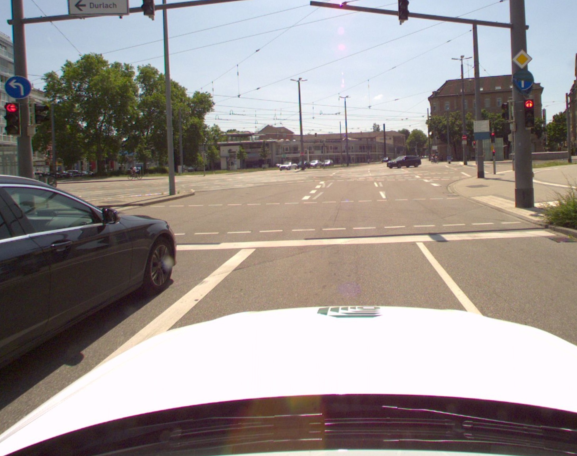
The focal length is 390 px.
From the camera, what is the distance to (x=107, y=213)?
13.1 ft

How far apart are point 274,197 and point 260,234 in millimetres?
8636

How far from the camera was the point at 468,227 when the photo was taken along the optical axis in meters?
8.19

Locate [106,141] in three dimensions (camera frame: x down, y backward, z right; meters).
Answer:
(-13.88, -64.66, -28.44)

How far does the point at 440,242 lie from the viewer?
6.85 m

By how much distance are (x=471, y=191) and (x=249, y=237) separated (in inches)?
481

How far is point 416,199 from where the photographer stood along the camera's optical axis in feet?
46.4

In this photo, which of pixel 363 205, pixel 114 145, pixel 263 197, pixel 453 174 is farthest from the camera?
pixel 114 145

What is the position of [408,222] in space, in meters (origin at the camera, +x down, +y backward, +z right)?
(-0.12, -9.22, 2.97)

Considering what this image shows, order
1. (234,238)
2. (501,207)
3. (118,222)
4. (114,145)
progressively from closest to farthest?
1. (118,222)
2. (234,238)
3. (501,207)
4. (114,145)

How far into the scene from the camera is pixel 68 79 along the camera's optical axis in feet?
200

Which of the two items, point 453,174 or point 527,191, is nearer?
point 527,191

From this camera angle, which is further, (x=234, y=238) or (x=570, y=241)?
(x=234, y=238)

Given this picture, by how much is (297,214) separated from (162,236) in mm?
6588

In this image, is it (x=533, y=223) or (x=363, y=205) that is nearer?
(x=533, y=223)

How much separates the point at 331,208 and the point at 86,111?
63536 millimetres

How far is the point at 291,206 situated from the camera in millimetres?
13401

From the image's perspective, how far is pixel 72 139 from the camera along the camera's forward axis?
6411 cm

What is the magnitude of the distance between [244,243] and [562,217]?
659cm

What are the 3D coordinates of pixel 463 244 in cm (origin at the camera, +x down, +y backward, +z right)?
(31, -662, 311)

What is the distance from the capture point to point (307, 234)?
829 cm

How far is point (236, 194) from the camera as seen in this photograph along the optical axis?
19515 millimetres

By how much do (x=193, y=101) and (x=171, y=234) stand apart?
8130cm
